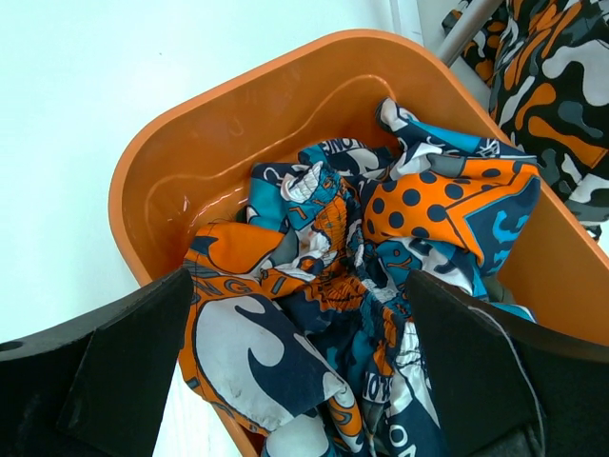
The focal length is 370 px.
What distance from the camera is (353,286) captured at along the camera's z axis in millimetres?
282

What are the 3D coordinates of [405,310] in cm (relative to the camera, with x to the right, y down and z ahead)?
(6.4, 5.1, 23.9)

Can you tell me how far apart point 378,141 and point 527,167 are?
0.15 meters

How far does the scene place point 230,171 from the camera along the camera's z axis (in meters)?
0.36

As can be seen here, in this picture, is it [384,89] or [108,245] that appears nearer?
[384,89]

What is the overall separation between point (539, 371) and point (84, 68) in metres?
0.52

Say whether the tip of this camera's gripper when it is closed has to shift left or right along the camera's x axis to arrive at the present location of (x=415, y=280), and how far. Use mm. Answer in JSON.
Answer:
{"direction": "right", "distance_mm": 44}

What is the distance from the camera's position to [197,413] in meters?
0.35

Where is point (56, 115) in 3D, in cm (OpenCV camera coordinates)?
(-27.7, -12.9, 40.8)

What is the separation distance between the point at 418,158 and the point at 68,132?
371 millimetres

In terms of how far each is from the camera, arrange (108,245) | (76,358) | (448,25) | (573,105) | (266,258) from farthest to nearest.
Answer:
(448,25) > (108,245) > (266,258) > (573,105) > (76,358)

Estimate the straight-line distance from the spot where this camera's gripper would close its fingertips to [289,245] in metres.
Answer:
0.18

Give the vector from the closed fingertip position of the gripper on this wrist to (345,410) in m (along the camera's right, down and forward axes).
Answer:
(0.024, 0.077, 0.050)

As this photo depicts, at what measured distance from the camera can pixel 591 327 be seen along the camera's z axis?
0.953 feet

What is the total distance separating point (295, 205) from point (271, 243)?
0.04m

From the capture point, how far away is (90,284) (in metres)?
0.36

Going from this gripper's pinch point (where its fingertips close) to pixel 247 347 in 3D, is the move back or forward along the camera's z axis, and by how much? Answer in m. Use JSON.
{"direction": "forward", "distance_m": 0.038}

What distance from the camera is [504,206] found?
0.25m

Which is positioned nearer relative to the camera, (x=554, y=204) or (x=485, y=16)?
(x=554, y=204)

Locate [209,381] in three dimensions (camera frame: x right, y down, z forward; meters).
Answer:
(-0.047, 0.072, 0.179)

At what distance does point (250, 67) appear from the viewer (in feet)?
1.51

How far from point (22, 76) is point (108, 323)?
471mm

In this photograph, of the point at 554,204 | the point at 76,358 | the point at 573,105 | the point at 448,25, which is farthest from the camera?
the point at 448,25

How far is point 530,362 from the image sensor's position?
0.07 metres

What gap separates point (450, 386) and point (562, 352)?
46 mm

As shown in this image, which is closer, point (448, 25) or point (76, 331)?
point (76, 331)

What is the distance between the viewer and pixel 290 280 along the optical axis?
0.972 ft
